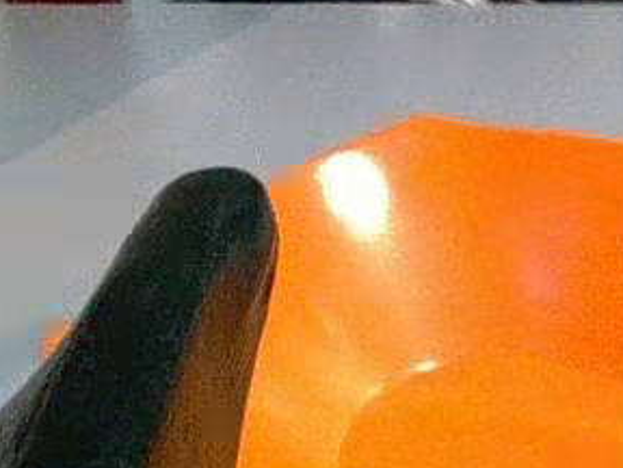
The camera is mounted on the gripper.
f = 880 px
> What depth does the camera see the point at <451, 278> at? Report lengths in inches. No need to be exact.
10 in
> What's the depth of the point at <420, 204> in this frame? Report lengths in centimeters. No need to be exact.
26 cm
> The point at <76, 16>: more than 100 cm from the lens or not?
nope
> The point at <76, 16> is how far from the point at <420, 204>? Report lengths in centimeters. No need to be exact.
61 cm
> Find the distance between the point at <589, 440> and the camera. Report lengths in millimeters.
212 mm
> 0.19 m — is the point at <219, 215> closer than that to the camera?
yep
